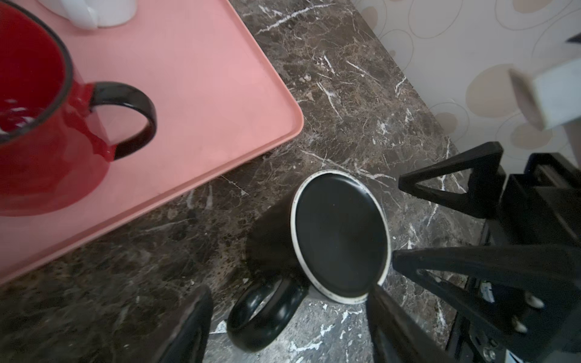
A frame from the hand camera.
If they were exactly equal in size, which would fill more of the frame: the white mug at pixel column 91, row 14 or the red mug at pixel column 55, row 158? Answer in JSON.
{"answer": "the red mug"}

If a plan requires the handle at pixel column 118, row 93 to be left of the gripper in the camera view, is that requirement met? Answer in JSON.
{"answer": "yes"}

A robot must reject the incorrect claim about distance to the camera. Which does it reject: the handle at pixel column 118, row 93 is nearer or the white mug at pixel column 91, row 14 is nearer? Answer in JSON.
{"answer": "the white mug is nearer"}

Suppose a robot must pull the white mug at pixel column 91, row 14, not push it, so it lines up with the image centre. Which side of the white mug at pixel column 91, row 14 should the gripper hold, right or left? Answer in JSON.
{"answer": "right"}

With image rows numbered from the top starting at zero, is the row number of the red mug at pixel column 55, row 158 larger than that of the handle at pixel column 118, row 93? Answer in JSON.
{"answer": "yes"}

Should a centred tool travel towards or away from the left side of the frame to grab the handle at pixel column 118, row 93? Answer in JSON.
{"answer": "towards"}

